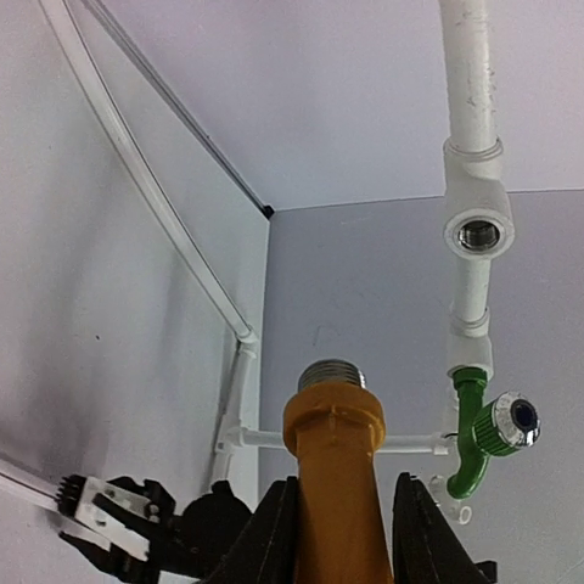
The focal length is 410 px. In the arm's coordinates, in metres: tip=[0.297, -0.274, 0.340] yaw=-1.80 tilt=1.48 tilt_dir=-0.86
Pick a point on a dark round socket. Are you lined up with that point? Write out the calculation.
Dark round socket: at (522, 410)
Going straight down, the gripper lands at: (301, 493)
Offset right in the picture ≈ 0.155 m
Offset up in the picture ≈ 0.043 m
Picture right, in the arm's axes = (cos(yaw), sin(yaw)) = (cos(-1.80), sin(-1.80)) = (-0.227, -0.974)
Picture up, in the arm's axes = (-sin(yaw), cos(yaw)) = (0.974, -0.227)
Move = offset right * picture right + offset up * picture up = 0.155 * (-0.227, -0.974) + 0.043 * (0.974, -0.227) = (0.007, -0.161) m
New position = tip + move = (0.297, -0.274) + (0.007, -0.161) = (0.304, -0.435) m
Distance to move = sqrt(0.007^2 + (-0.161)^2) = 0.161 m
Lined up (within 0.02 m)? 0.161 >= 0.02, so no
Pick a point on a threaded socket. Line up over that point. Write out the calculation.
Threaded socket: at (330, 370)
Going straight down, the gripper lands at: (301, 493)
Offset right in the picture ≈ 0.004 m
Offset up in the picture ≈ 0.034 m
Picture right, in the arm's axes = (cos(yaw), sin(yaw)) = (cos(-1.80), sin(-1.80)) = (-0.227, -0.974)
Picture up, in the arm's axes = (-sin(yaw), cos(yaw)) = (0.974, -0.227)
Move = offset right * picture right + offset up * picture up = 0.004 * (-0.227, -0.974) + 0.034 * (0.974, -0.227) = (0.032, -0.012) m
New position = tip + move = (0.297, -0.274) + (0.032, -0.012) = (0.329, -0.286) m
Distance to move = sqrt(0.032^2 + (-0.012)^2) = 0.034 m
Lined up before the move (within 0.02 m)? 0.034 >= 0.02, so no
